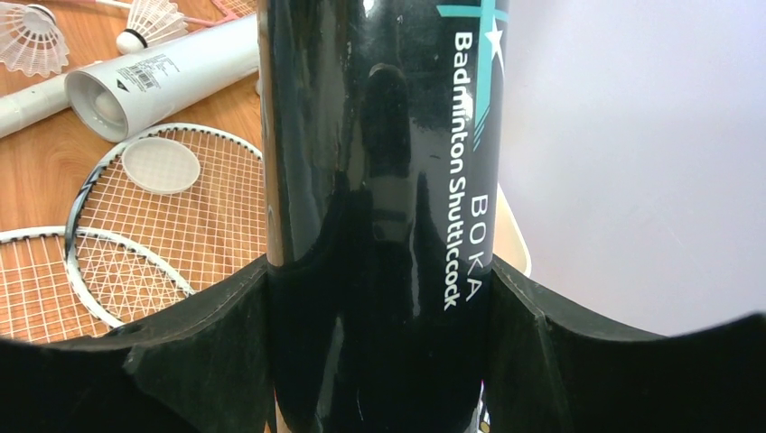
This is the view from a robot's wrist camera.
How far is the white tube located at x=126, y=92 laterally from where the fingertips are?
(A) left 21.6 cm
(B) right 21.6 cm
(A)
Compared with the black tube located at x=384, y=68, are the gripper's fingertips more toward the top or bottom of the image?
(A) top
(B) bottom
(B)
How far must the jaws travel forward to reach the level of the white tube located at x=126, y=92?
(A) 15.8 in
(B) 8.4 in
(B)
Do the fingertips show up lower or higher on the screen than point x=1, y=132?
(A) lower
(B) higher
(A)
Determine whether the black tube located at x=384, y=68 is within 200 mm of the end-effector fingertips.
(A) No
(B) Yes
(B)
